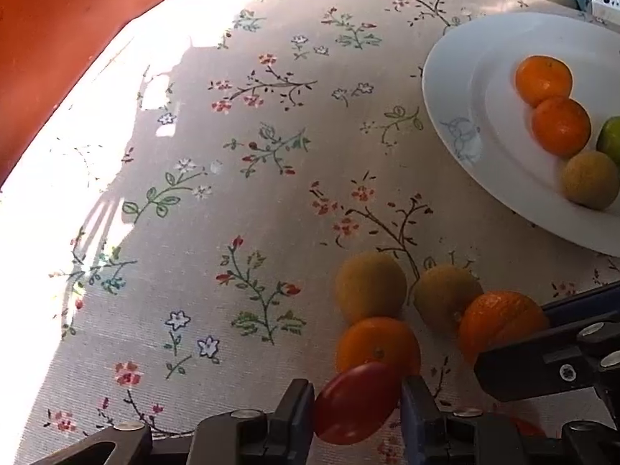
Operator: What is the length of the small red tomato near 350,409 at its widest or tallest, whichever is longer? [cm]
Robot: 2.9
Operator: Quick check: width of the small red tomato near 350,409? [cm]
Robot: 1.9
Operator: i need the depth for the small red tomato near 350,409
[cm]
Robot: 14.4
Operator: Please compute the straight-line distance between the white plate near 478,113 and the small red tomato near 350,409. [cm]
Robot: 18.5
